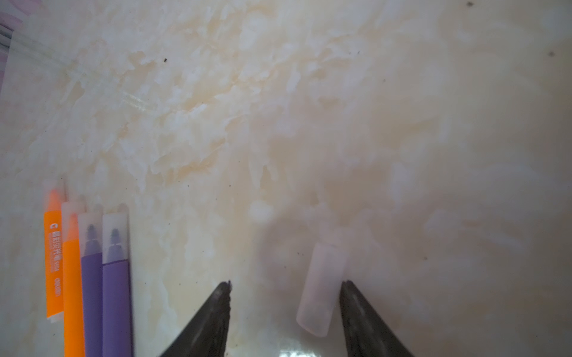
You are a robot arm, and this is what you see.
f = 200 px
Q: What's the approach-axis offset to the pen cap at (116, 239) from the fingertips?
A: 5.9 centimeters.
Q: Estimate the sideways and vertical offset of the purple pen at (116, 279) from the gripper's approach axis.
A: 12.8 centimeters to the left; 4.3 centimeters down.
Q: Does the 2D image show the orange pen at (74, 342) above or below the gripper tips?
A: Below.
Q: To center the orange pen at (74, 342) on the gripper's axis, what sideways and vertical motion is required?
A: 16.5 centimeters to the left; 8.9 centimeters down.
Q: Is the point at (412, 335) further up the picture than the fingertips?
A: No.
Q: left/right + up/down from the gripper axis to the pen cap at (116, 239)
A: 13.5 centimeters to the left; 2.4 centimeters down.
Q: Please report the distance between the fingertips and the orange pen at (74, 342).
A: 18.8 centimeters.
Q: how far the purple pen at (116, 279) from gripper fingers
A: 14.0 centimeters.
